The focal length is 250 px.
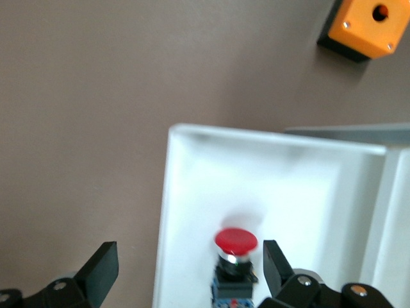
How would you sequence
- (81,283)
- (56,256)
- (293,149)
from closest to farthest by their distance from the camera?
(81,283)
(293,149)
(56,256)

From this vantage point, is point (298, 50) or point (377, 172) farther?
point (298, 50)

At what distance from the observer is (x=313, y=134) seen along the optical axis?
13.44 inches

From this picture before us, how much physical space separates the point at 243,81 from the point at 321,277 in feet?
0.888

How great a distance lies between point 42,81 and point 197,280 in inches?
13.27

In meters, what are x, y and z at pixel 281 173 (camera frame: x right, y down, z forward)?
(0.070, 0.017, 0.233)

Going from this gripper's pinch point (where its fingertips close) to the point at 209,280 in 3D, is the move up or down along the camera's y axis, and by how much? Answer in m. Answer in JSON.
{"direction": "down", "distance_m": 0.064}

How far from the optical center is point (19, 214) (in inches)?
14.73

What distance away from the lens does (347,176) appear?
0.238m

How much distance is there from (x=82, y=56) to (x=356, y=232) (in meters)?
0.405

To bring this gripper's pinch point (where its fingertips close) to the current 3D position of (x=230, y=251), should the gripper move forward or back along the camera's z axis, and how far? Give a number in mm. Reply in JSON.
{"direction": "forward", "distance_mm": 46}

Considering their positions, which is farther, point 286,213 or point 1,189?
point 1,189

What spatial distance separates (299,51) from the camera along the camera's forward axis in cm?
36.8

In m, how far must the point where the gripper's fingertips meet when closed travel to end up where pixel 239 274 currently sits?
0.078

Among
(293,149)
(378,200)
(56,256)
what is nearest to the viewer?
(378,200)

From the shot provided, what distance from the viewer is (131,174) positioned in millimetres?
377

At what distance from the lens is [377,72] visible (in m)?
0.380

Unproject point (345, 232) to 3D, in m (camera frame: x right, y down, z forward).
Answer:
(0.139, 0.077, 0.246)

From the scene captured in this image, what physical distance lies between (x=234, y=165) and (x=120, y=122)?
0.701 ft

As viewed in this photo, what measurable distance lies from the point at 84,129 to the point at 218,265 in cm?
27.2

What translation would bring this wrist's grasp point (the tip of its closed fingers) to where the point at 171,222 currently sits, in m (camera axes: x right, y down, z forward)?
(-0.022, 0.003, 0.067)

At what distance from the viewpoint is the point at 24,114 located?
0.354 m

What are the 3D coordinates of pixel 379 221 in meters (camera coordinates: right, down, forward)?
(0.135, 0.052, 0.190)

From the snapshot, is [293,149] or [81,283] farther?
[293,149]

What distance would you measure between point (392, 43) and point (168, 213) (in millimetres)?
346

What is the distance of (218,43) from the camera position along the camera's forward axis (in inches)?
14.17

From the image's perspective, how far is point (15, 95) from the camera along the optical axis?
0.349 m
